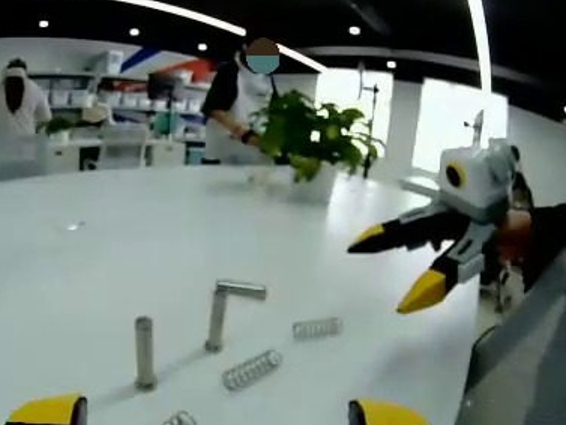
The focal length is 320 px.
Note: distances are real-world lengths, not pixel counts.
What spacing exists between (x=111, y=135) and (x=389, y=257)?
2.704m

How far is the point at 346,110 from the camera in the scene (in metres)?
0.852

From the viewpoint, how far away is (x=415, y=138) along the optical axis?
4.332 meters

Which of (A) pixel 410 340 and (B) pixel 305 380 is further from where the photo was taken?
(A) pixel 410 340

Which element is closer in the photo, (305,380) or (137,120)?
(305,380)

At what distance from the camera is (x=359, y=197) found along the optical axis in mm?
1216

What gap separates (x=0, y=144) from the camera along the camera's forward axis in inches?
30.56

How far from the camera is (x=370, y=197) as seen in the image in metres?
1.280

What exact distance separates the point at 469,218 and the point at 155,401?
322 millimetres

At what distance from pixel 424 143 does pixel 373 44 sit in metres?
1.648

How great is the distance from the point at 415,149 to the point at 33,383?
4826 millimetres

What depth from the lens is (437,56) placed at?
12.287ft

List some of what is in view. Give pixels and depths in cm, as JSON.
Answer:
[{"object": "potted plant", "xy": [314, 138], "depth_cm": 86.8}]

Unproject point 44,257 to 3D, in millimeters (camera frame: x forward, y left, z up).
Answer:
(332, 314, -52)

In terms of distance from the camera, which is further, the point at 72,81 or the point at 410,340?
the point at 72,81

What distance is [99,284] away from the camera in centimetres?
30.3

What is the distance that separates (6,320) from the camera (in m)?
0.198

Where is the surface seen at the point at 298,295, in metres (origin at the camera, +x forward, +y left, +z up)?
(0.371, -0.019, -0.098)
